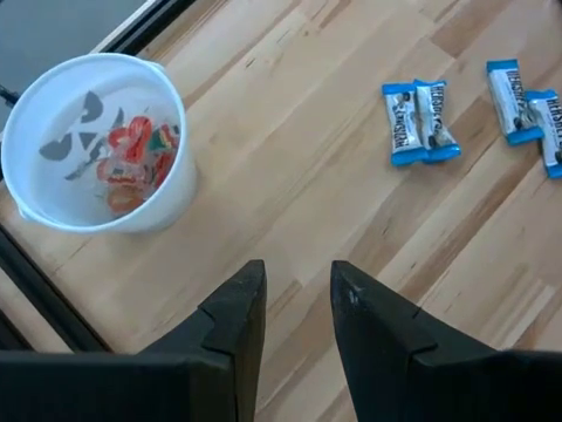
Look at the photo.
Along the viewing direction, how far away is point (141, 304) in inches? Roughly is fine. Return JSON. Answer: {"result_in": 15}
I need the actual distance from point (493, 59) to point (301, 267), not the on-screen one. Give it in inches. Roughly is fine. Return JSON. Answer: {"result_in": 12}
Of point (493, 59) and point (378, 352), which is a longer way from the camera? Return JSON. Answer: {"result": "point (493, 59)"}
